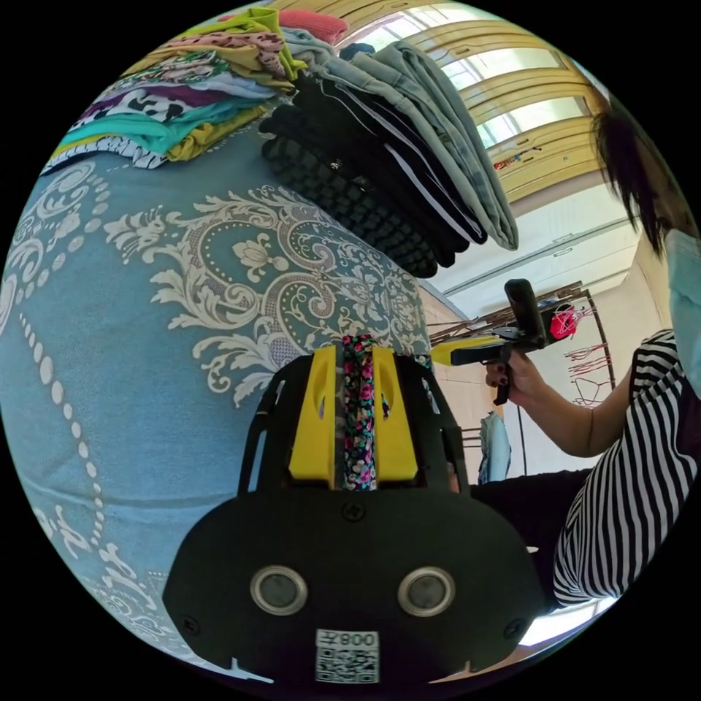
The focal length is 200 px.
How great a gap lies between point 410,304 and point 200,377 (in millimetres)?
452

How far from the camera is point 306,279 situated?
29.4 centimetres

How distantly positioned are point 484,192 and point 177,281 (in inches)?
20.43

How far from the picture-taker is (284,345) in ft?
0.82

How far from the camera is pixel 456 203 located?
0.33m

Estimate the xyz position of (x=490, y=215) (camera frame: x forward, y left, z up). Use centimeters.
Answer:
(31.7, -29.1, 30.3)

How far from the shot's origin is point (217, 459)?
0.539ft

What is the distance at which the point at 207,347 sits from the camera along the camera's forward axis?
18.3 centimetres

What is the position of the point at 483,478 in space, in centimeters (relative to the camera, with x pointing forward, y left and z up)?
(74.3, -60.1, -57.0)

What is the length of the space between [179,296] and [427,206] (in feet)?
1.47

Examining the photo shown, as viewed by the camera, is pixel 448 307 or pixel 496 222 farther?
pixel 448 307

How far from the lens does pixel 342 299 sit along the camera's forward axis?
1.109ft

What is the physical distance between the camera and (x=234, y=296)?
214mm

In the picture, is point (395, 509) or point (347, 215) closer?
point (395, 509)

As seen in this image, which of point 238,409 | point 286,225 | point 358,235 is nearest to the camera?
point 238,409

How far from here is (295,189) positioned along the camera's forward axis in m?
0.31

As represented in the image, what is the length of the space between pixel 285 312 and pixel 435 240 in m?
0.39
